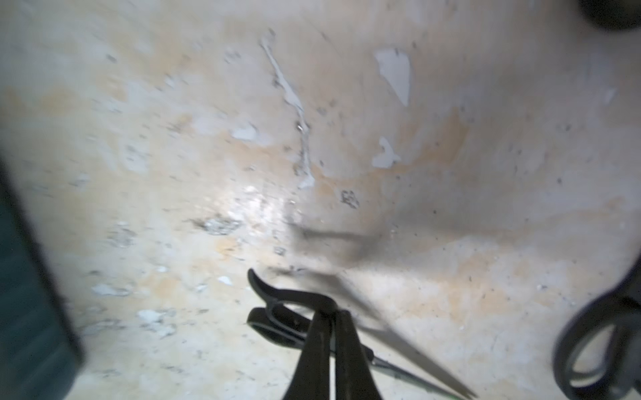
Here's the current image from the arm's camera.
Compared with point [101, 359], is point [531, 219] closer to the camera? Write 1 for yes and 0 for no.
1
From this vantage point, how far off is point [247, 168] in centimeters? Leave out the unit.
9.8
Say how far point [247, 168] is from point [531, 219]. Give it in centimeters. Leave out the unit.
12.6
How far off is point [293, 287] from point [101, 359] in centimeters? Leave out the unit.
14.6
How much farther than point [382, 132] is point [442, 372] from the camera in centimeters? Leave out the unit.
4.5
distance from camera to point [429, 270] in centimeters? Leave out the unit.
11.0
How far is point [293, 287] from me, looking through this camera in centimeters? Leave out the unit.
11.9
